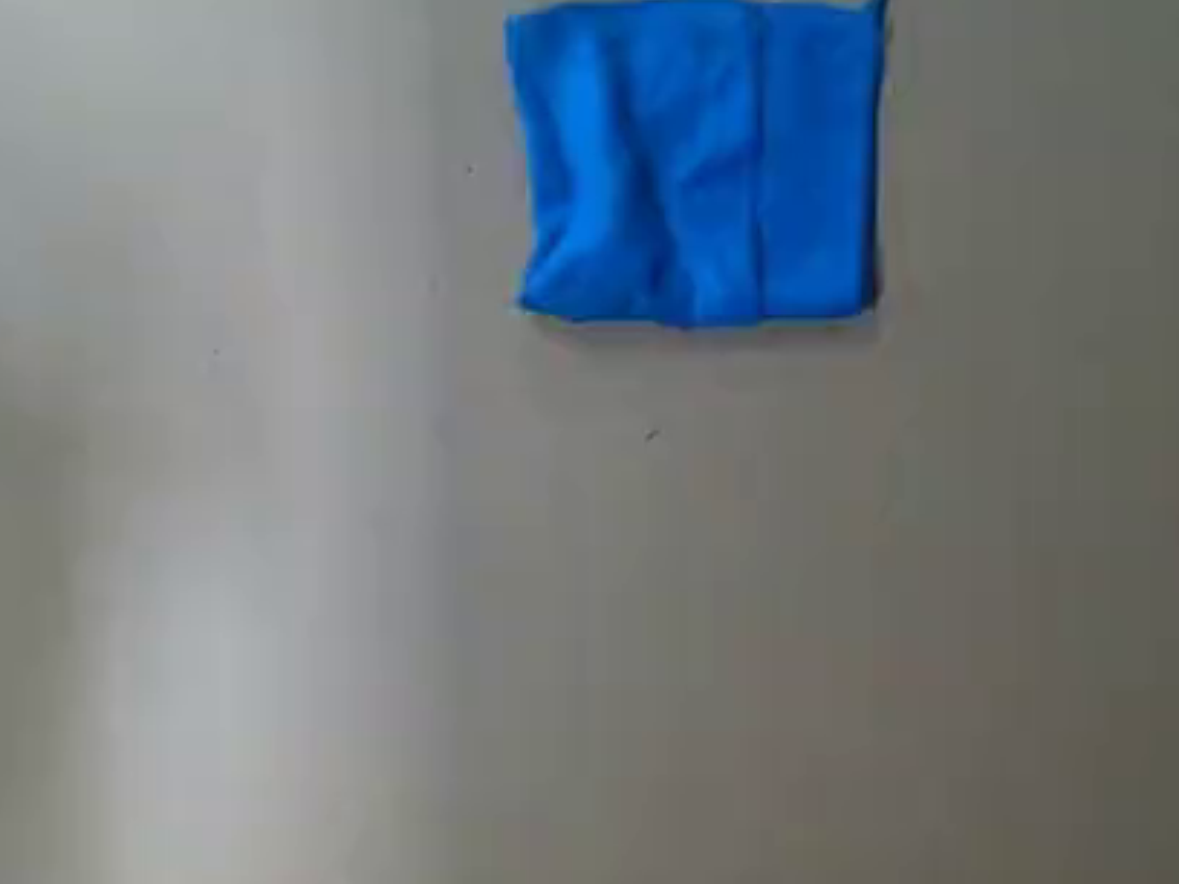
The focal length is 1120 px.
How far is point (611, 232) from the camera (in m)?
0.530
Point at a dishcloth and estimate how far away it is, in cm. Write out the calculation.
Location: (694, 157)
Opposite edges: (520, 128), (878, 109)
Apparent size = √((878 − 520)² + (128 − 109)²) = 359 px
Actual size ≈ 17.0 cm
Depth = focal length × actual size ÷ apparent size = 1120 × 17.0 ÷ 359 = 53.0 cm
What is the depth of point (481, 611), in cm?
59.6
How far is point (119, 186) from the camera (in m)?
0.548
